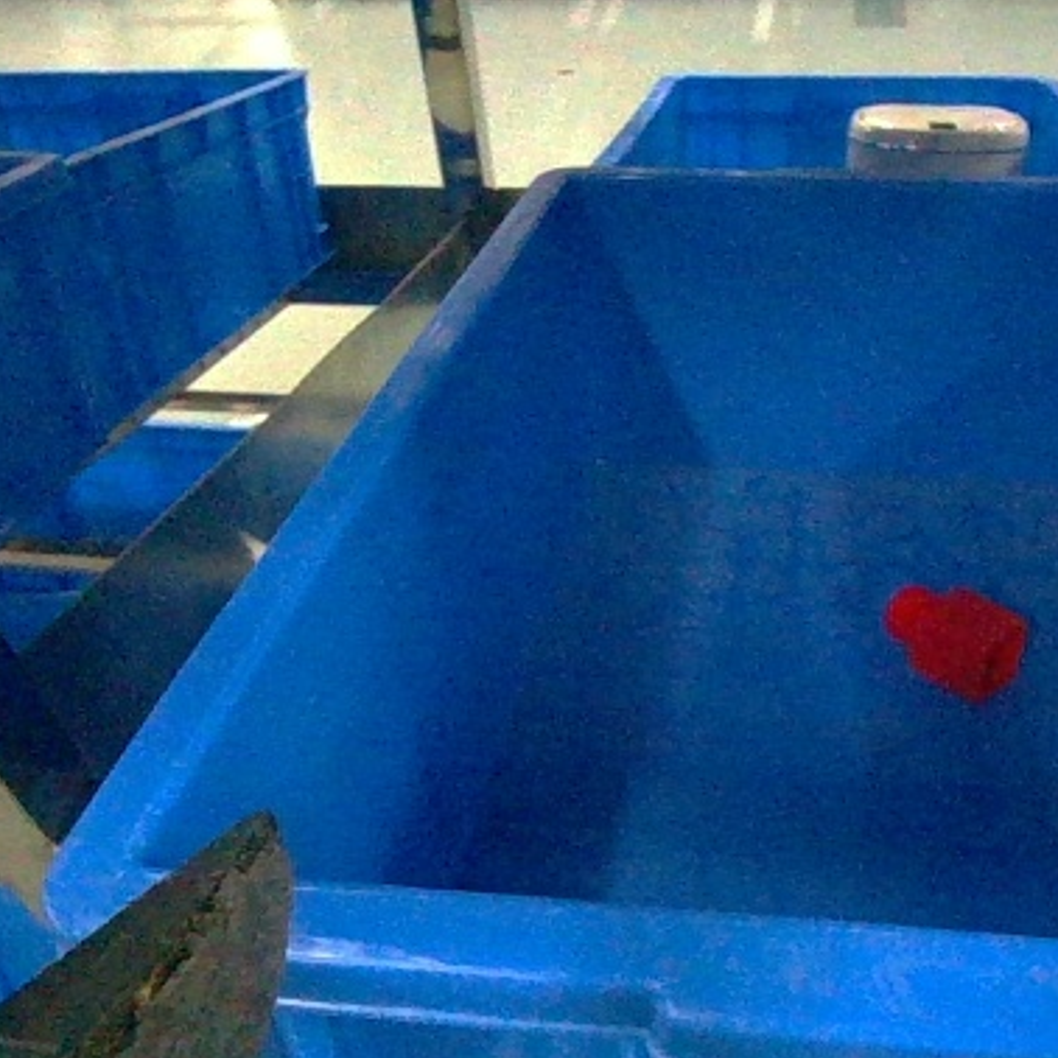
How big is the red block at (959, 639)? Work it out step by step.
Actual size ≈ 6.4 cm
Opposite edges: (889, 604), (1019, 670)
Apparent size = √((1019 − 889)² + (670 − 604)²) = 146 px
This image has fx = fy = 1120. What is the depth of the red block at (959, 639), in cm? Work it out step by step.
Distance from the camera = focal length × actual size ÷ apparent size = 1120 × 6.4 ÷ 146 = 49.1 cm
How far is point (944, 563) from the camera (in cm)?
58.1
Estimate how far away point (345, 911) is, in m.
0.197
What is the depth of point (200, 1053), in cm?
8.2
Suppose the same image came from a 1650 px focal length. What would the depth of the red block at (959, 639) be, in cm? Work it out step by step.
Distance from the camera = focal length × actual size ÷ apparent size = 1650 × 6.4 ÷ 146 = 72.3 cm
